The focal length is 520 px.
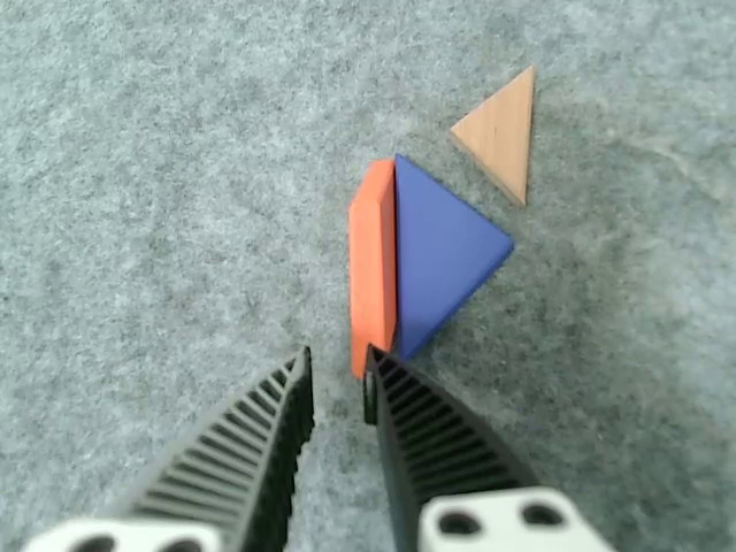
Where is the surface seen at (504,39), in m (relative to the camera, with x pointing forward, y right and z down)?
(0.163, 0.046, -0.072)

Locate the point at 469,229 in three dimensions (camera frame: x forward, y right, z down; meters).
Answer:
(0.142, 0.031, -0.011)

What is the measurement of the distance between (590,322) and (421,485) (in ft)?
0.254

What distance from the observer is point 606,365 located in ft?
0.452

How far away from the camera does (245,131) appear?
0.180 meters

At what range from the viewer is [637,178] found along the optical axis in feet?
0.472

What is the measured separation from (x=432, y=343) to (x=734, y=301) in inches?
3.03

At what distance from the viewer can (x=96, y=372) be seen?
171mm

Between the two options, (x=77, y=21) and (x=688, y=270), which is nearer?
(x=688, y=270)

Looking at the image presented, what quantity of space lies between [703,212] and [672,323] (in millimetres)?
31

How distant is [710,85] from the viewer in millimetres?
147

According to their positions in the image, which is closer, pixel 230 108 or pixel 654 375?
pixel 654 375

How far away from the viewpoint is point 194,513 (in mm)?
79

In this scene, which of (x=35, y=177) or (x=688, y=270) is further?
(x=35, y=177)

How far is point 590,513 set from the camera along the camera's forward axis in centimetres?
13.4

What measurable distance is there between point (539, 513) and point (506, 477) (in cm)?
1.1

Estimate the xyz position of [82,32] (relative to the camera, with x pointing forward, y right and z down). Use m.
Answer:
(0.214, -0.112, -0.097)

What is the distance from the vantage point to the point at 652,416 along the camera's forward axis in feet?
0.438

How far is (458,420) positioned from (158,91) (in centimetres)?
16.3

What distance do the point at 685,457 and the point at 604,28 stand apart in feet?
0.402

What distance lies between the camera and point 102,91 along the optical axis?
0.202 meters
